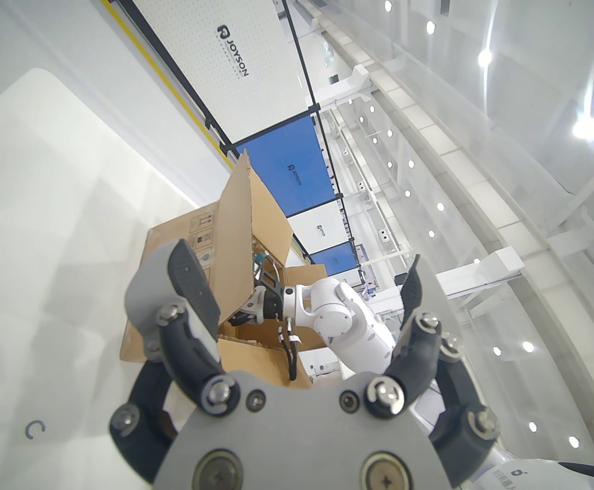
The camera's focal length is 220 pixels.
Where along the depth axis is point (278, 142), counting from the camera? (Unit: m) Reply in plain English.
Roughly 2.6 m from the viewpoint.
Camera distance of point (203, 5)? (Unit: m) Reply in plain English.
Its depth is about 1.5 m.
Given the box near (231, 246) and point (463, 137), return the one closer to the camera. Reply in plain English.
The box near (231, 246), I think.
